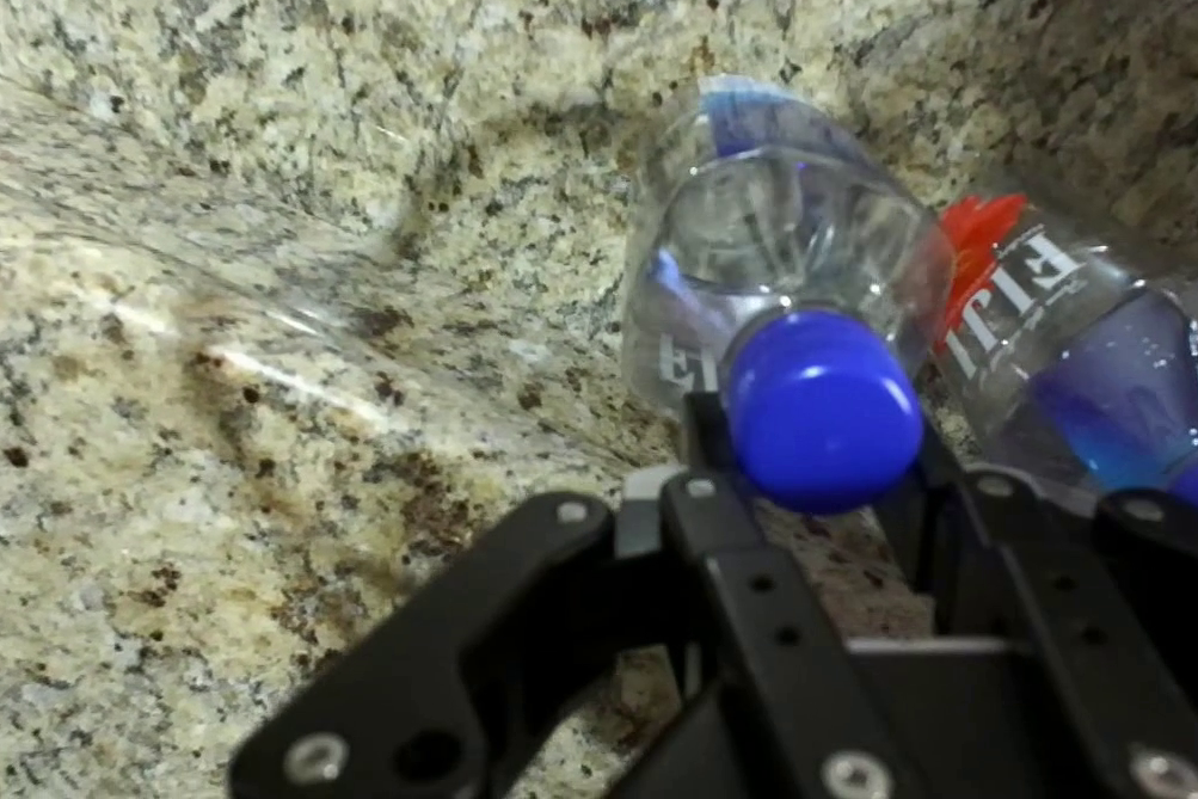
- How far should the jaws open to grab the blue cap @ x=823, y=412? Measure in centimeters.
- around 2.9 centimeters
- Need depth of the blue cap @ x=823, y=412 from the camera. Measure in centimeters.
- around 13.5 centimeters
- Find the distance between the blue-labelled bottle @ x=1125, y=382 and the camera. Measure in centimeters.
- around 17.9 centimeters
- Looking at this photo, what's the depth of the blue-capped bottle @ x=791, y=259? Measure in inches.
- around 6.6 inches
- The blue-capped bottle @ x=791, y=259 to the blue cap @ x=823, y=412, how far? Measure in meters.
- around 0.044 meters
